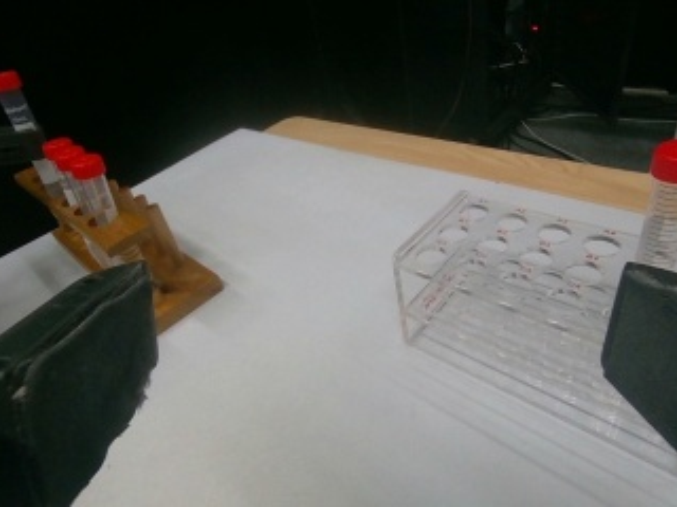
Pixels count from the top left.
Between the surface at column 149, row 465 and the surface at column 481, row 98, the one more in the foreground is the surface at column 149, row 465.
Between the surface at column 339, row 43 and the surface at column 104, row 91, the one more in the foreground is the surface at column 104, row 91.
Between the surface at column 606, row 70 and the surface at column 441, row 176, the one more in the foreground is the surface at column 441, row 176.
Measured from the camera, the surface at column 661, row 28 is 1.72 m away.
The surface at column 606, row 70 lies at a distance from the surface at column 104, row 91 of about 1.48 m.
